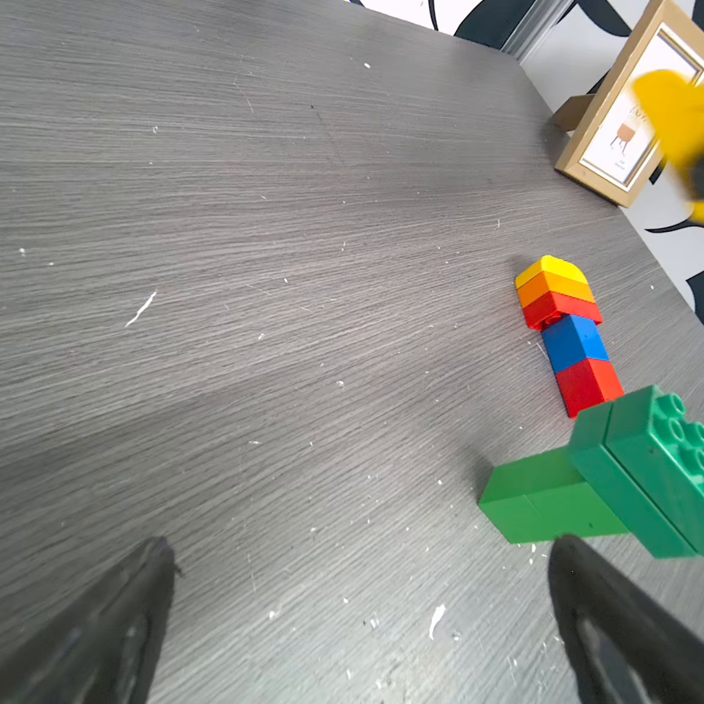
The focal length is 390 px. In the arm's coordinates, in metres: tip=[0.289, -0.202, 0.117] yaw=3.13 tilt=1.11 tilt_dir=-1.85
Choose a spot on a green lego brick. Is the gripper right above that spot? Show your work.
Green lego brick: at (663, 446)
Going straight down, the gripper lands at: (250, 583)
Gap right in the picture ≈ 0.134 m
Gap up in the picture ≈ 0.043 m
Picture right, in the arm's axes = (cos(yaw), sin(yaw)) = (cos(3.13), sin(3.13)) = (-1.000, 0.012)
Picture up, in the arm's axes = (-sin(yaw), cos(yaw)) = (-0.012, -1.000)
Move = gap right * picture right + gap up * picture up = 0.134 * (-1.000, 0.012) + 0.043 * (-0.012, -1.000) = (-0.135, -0.041) m
New position = tip + move = (0.289, -0.202) + (-0.135, -0.041) = (0.154, -0.243) m
Length of the move = sqrt((-0.135)^2 + (-0.041)^2) = 0.141 m
Lined up (within 0.02 m)? 0.141 >= 0.02, so no
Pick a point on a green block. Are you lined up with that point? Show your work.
Green block: at (538, 502)
Going straight down, the gripper lands at: (250, 583)
Gap right in the picture ≈ 0.138 m
Gap up in the picture ≈ 0.036 m
Picture right, in the arm's axes = (cos(yaw), sin(yaw)) = (cos(3.13), sin(3.13)) = (-1.000, 0.012)
Picture up, in the arm's axes = (-sin(yaw), cos(yaw)) = (-0.012, -1.000)
Move = gap right * picture right + gap up * picture up = 0.138 * (-1.000, 0.012) + 0.036 * (-0.012, -1.000) = (-0.138, -0.034) m
New position = tip + move = (0.289, -0.202) + (-0.138, -0.034) = (0.151, -0.236) m
Length of the move = sqrt((-0.138)^2 + (-0.034)^2) = 0.142 m
Lined up (within 0.02 m)? 0.142 >= 0.02, so no
